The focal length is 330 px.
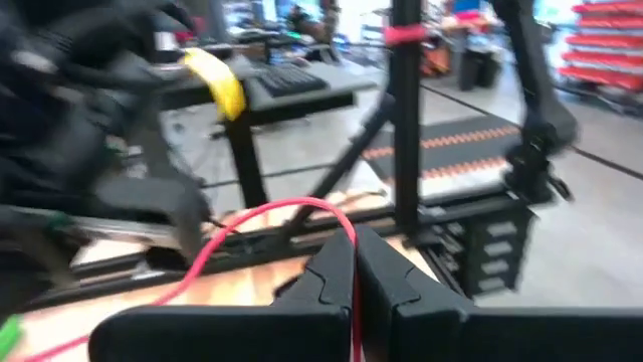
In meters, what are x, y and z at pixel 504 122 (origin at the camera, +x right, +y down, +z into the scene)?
(1.674, -0.574, 2.997)

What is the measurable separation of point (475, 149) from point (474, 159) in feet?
0.594

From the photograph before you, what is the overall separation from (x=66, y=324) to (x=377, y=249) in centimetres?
56.3

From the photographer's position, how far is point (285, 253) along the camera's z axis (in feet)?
1.738

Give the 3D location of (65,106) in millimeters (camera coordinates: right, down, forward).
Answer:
(-126, -38, 157)

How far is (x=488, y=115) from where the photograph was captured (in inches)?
126.72

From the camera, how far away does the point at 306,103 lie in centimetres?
87.1

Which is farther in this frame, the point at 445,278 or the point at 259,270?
the point at 259,270

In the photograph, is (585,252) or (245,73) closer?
(245,73)

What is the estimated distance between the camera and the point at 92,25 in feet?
0.549

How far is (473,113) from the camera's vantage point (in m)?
3.332

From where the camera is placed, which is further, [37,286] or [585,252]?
[585,252]

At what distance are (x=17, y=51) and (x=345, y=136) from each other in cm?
305.5

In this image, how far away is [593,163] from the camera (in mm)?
2263

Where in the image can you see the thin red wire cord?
(289, 202)

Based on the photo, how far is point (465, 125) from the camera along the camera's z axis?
3.025 m

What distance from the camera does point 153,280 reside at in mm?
503

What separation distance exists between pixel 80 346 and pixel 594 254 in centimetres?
192.7
